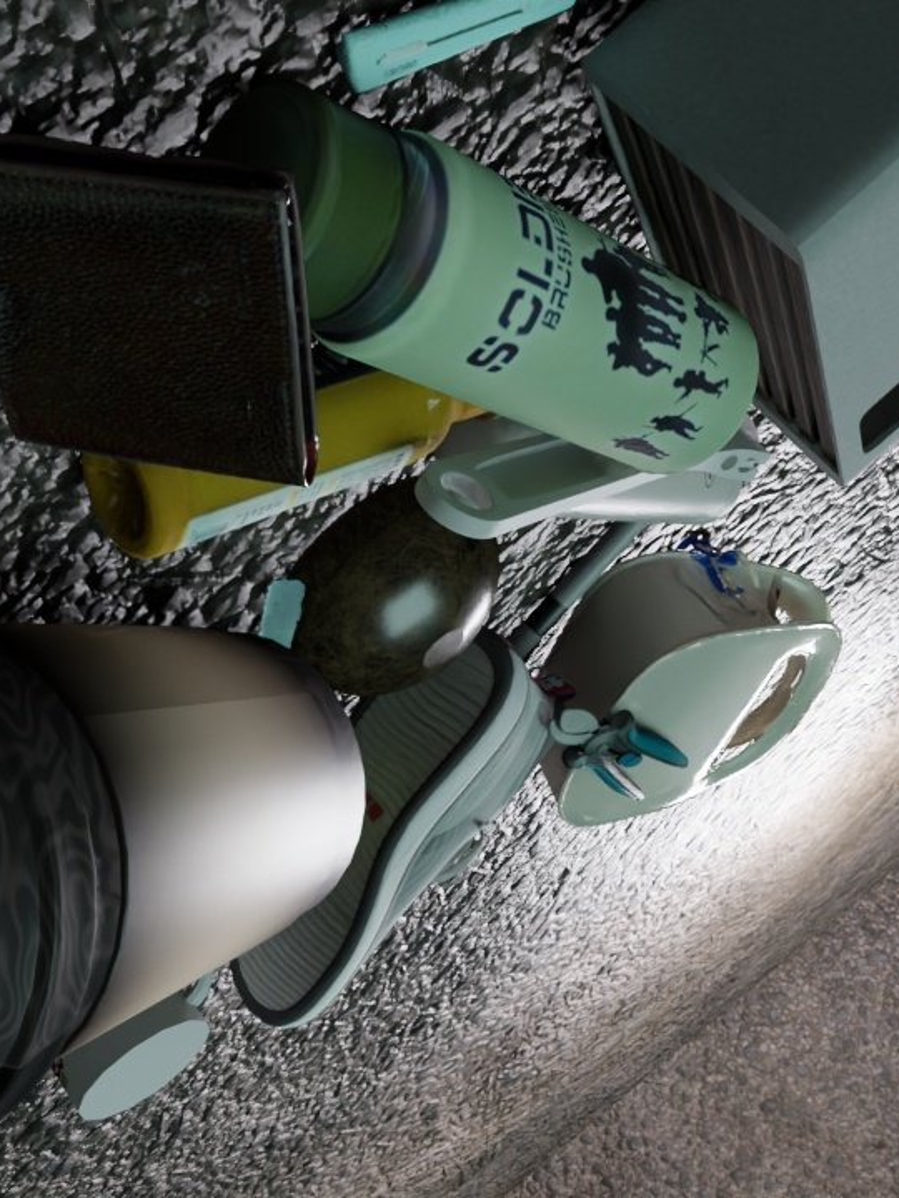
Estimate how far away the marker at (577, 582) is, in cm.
88.1
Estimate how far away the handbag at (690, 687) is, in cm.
98.0
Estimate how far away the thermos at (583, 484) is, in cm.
75.0
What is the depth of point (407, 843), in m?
0.818
